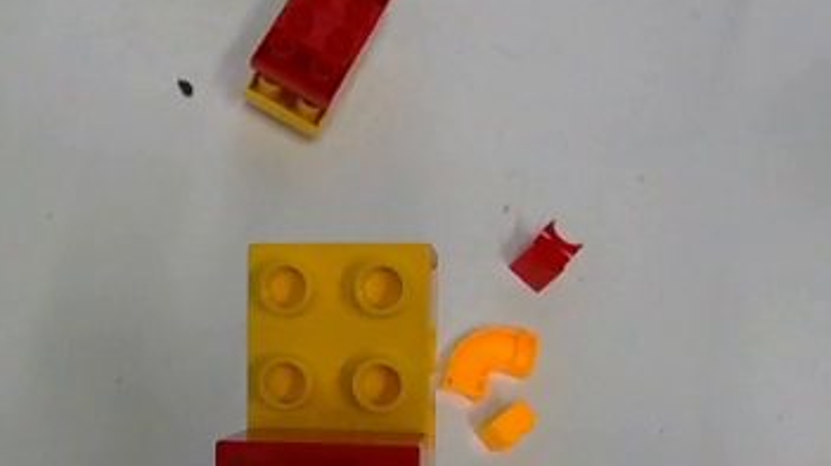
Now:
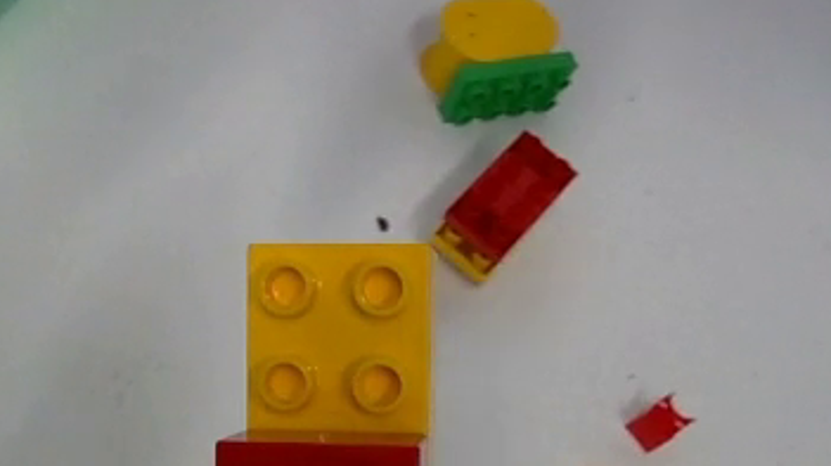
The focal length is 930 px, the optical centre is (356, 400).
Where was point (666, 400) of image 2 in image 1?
[549, 229]
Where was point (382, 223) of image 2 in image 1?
[185, 87]
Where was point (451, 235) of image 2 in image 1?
[266, 86]
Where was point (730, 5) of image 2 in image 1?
out of view
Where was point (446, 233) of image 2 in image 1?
[260, 84]
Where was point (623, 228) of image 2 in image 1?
[467, 37]
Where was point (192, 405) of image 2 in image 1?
[1, 356]
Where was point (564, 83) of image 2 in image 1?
out of view
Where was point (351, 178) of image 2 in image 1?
[135, 38]
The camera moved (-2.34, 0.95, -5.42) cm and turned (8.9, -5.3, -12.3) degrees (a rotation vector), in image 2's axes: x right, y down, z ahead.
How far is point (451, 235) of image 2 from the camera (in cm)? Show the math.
In image 1: (266, 86)
Lens distortion: small
Without the rotation = (266, 86) rotated by (-8.9, 5.3, 12.3) degrees = (405, 237)
Parallax in x = 405 - 451 = -46 px
Pixels from centre = 405 - 356 = 49 px
Depth = (focal length * move right - pixels from centre * move ahead) / parallax = (930 * (-2.34) - 49 * (-5.42)) / (-46) = (-2176.2 - (-265.58)) / (-46) = -1910.62 / (-46) = 41.5 cm
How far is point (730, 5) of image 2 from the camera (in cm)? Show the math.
In image 1: out of view, so can't triangulate
Estimated depth ~ 54.2 cm
